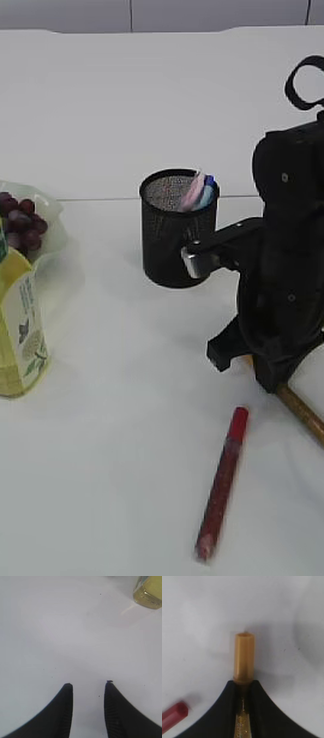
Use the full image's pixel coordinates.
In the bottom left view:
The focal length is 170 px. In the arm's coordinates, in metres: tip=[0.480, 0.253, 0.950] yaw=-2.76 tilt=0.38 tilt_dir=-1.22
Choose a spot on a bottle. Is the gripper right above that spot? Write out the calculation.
Bottle: pixel (161, 591)
Where the gripper would land: (86, 669)
Gap right in the image ~ 0.111 m
Gap up in the image ~ 0.124 m
Image right, in the arm's axes = (cos(yaw), sin(yaw)) = (cos(-2.76), sin(-2.76)) = (-0.928, -0.372)
Image up, in the arm's axes = (-sin(yaw), cos(yaw)) = (0.372, -0.928)
Move = gap right * image right + gap up * image up = 0.111 * (-0.928, -0.372) + 0.124 * (0.372, -0.928) = (-0.057, -0.156) m
New position = tip + move = (0.480, 0.253) + (-0.057, -0.156) = (0.423, 0.097) m
Length of the move = sqrt((-0.057)**2 + (-0.156)**2) = 0.166 m
Lined up (within 0.02 m)? 0.166 >= 0.02, so no
